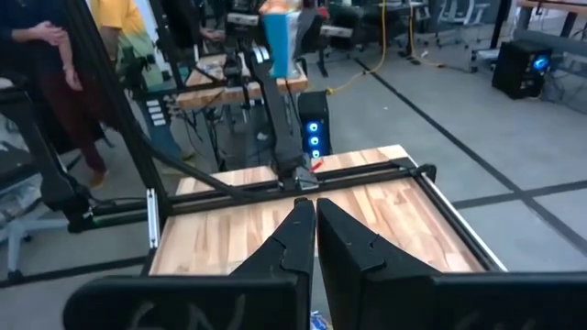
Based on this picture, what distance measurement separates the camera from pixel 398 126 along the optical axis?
9.475 ft

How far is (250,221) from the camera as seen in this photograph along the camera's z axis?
2.652ft

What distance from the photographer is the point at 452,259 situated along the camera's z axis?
63.5cm

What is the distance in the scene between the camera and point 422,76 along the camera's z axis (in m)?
3.986

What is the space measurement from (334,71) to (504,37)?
238.2cm

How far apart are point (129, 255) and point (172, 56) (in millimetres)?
1326

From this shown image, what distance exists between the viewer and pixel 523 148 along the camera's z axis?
237.8 centimetres

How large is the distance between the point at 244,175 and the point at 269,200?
0.163m

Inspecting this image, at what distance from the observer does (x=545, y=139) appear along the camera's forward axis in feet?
8.015

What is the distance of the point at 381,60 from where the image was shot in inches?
188.69

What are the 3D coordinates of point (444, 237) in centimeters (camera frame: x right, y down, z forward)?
(35.2, 17.3, 68.6)

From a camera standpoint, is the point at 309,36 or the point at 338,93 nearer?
the point at 309,36

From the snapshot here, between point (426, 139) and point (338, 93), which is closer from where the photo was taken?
point (426, 139)

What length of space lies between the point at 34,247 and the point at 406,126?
10.387 feet

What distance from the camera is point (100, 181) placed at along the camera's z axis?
2688 millimetres

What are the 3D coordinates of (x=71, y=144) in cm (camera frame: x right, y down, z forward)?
(-236.7, -20.0, 318.4)

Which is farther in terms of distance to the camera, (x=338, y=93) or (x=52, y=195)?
(x=338, y=93)
